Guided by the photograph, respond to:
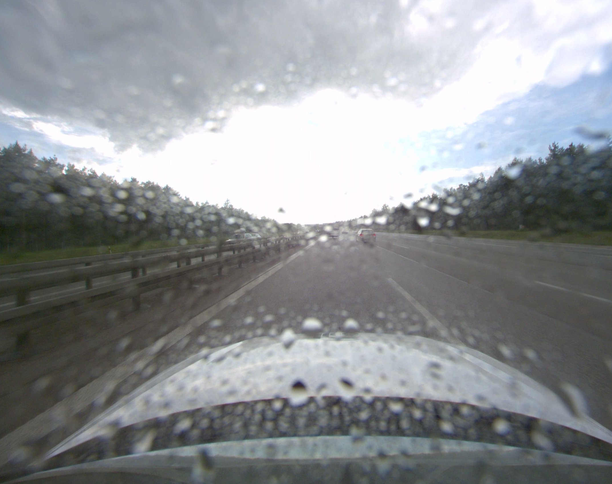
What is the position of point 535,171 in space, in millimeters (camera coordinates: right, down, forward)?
(39609, -11990, 43621)

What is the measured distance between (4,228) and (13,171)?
1426 cm

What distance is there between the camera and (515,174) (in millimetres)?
49529

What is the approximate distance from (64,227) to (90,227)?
1310 cm

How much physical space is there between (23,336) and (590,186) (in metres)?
51.6

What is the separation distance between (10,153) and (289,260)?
54331 mm

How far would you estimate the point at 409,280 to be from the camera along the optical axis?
305 inches

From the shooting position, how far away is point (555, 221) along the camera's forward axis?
2913 cm

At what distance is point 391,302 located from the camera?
5.58 m

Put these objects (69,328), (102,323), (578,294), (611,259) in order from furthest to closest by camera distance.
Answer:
(611,259), (578,294), (102,323), (69,328)

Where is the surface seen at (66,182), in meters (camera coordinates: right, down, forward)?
(-39.75, -9.98, 50.45)

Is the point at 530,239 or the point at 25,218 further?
the point at 25,218

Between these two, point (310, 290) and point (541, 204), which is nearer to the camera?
point (310, 290)

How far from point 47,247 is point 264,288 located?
57244 millimetres

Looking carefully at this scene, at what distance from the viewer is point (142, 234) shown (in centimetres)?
7289

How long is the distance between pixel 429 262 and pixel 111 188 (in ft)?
217

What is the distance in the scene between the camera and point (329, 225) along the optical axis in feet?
143

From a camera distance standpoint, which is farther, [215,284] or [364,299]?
[215,284]

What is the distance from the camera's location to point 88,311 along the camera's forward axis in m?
4.50

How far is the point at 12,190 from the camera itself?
5227 centimetres

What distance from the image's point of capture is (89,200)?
5447 cm

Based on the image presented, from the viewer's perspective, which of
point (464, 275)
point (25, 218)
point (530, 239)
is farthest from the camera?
point (25, 218)

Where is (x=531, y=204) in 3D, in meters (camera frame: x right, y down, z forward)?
(36.91, -6.07, 41.71)
